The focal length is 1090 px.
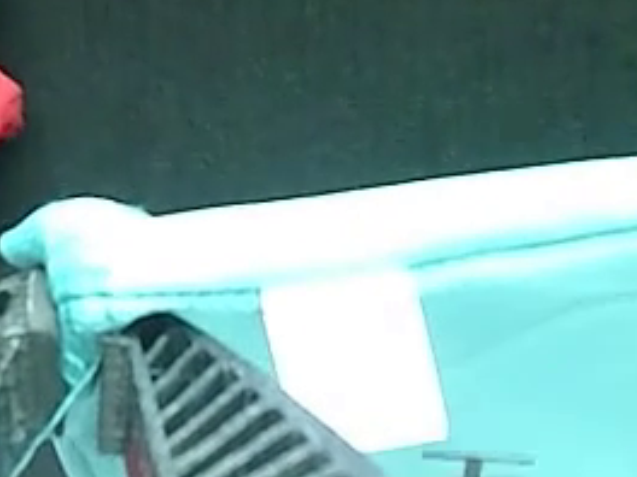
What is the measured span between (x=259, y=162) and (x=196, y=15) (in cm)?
4.0

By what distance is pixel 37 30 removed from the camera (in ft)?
0.871

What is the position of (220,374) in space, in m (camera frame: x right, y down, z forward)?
(-0.010, 0.014, 0.114)

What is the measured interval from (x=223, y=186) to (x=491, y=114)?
66mm

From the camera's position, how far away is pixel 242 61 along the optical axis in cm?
26.6

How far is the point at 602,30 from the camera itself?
270mm

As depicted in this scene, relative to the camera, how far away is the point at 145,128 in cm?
26.4

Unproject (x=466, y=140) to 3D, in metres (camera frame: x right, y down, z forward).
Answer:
(0.035, -0.023, 0.267)

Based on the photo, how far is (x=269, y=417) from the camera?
0.354 feet

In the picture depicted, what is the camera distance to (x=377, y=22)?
0.879ft

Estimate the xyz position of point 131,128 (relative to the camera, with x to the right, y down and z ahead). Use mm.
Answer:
(-45, -26, 264)

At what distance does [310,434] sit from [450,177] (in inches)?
6.63

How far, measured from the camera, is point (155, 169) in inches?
10.37

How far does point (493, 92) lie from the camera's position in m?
0.268

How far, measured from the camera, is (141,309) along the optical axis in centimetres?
12.8
